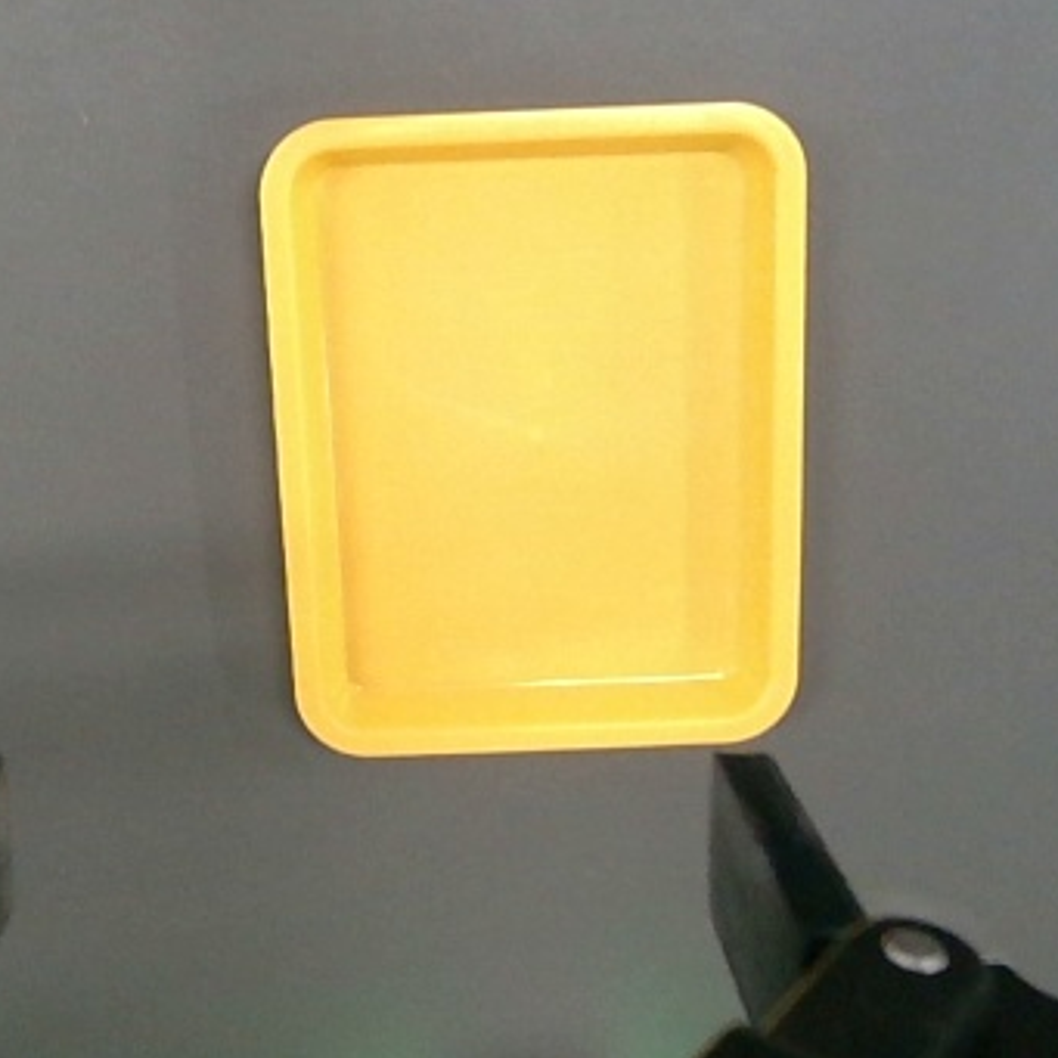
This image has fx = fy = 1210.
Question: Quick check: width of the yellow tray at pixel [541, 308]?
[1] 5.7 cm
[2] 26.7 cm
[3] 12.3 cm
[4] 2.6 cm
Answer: [2]

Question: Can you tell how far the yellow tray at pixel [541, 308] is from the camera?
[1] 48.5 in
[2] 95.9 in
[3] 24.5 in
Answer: [3]

